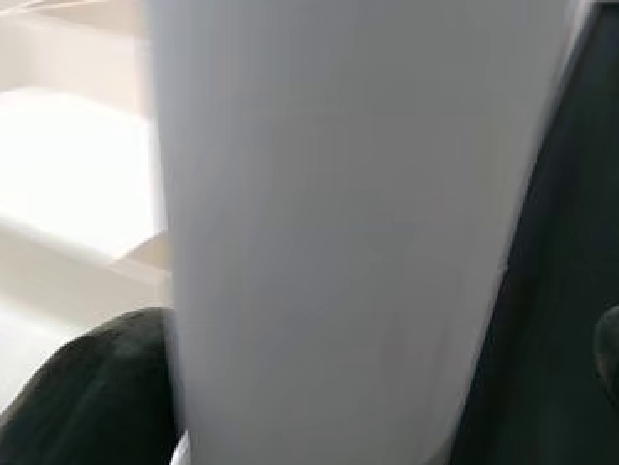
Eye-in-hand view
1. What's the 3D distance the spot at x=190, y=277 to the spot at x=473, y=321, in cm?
2.9 cm.
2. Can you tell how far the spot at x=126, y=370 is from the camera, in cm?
7.2 cm.
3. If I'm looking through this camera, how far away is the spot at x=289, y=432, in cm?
6.7 cm.
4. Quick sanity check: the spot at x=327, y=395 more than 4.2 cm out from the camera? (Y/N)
Y.
